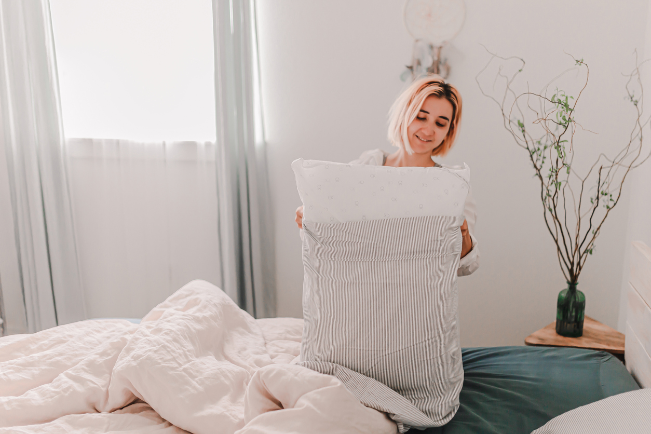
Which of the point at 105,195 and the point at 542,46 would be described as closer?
the point at 542,46

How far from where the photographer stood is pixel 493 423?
0.98m

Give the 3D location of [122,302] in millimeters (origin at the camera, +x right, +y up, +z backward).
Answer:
(-1144, -481, -2520)

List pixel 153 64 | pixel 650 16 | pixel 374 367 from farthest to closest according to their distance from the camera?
pixel 153 64, pixel 650 16, pixel 374 367

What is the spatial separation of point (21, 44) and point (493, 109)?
2.28 meters

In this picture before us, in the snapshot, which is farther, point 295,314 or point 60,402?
point 295,314

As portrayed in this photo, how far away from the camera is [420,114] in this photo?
4.77 feet

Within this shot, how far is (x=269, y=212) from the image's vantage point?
235 cm

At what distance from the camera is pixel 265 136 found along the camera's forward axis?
229 centimetres

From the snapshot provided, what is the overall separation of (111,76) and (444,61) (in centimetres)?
168

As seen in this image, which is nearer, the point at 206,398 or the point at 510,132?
the point at 206,398

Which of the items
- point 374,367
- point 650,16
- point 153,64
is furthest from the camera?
point 153,64

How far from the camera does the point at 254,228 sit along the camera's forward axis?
2.27 meters

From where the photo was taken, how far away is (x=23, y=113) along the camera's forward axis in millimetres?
2256

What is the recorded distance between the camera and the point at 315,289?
970mm

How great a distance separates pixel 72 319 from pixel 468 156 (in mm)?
2230

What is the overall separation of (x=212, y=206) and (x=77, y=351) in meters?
1.30

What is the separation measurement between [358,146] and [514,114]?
72cm

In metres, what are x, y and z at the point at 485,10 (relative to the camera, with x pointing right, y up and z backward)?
(0.70, 0.91, -1.96)

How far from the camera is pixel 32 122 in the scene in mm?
2260

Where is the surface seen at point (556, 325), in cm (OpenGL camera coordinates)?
(85, -40, -165)

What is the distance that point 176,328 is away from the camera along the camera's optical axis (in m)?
1.11

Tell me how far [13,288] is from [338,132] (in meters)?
2.00
